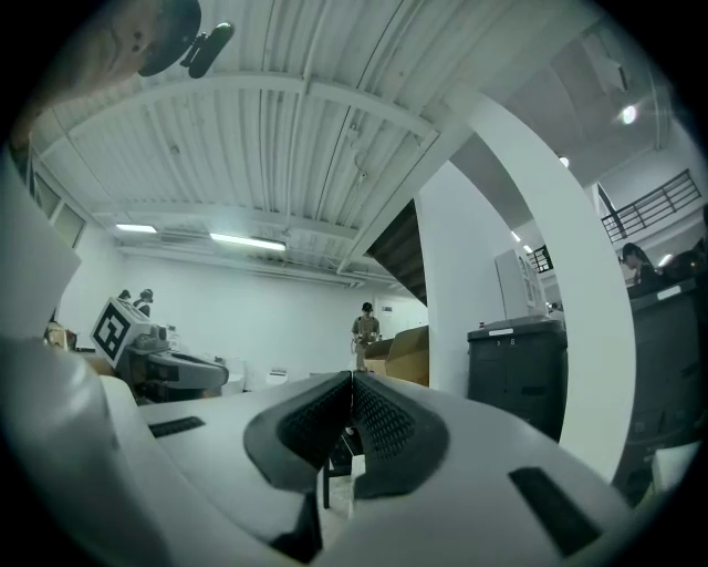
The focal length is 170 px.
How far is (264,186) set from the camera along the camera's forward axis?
1.66 metres

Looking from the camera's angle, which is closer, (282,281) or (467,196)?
(467,196)

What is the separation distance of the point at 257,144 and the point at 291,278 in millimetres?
2668

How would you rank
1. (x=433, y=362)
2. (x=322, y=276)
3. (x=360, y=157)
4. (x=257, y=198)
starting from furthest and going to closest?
(x=322, y=276) → (x=257, y=198) → (x=360, y=157) → (x=433, y=362)

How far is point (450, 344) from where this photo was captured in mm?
1049

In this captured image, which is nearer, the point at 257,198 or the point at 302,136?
the point at 302,136

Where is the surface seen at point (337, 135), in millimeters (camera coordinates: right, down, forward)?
(-149, -1307, 1176)

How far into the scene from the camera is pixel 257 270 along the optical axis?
314.5cm

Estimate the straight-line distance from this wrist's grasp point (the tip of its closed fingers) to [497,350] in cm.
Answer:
100.3

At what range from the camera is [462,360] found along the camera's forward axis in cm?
105.4

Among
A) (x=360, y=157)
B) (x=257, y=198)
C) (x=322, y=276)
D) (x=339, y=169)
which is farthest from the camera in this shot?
(x=322, y=276)

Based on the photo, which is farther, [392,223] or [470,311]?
[392,223]

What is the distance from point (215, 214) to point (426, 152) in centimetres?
262.4

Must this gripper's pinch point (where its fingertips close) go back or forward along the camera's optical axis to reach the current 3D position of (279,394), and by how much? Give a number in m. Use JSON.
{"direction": "back", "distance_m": 0.040}

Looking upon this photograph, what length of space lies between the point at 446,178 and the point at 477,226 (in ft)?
2.45

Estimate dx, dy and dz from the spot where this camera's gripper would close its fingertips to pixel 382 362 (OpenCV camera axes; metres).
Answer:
(0.213, 0.538, 1.083)

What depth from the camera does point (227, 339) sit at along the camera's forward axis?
270.5cm

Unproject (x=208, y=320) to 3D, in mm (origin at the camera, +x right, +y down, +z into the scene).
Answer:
(-2909, 715, 2659)

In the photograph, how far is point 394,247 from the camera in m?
2.52

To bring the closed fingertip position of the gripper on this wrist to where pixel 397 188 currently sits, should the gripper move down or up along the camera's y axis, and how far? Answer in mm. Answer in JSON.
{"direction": "up", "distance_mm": 977}

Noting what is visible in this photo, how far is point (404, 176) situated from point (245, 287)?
3426 mm

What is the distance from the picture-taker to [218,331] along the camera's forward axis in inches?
105.55

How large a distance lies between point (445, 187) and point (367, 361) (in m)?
2.12

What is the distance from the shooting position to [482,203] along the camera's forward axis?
2118 mm

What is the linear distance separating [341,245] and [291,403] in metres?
2.92

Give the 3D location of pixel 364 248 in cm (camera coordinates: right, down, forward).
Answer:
(14.7, -55.1, 251.8)

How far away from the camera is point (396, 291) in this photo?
4.28 meters
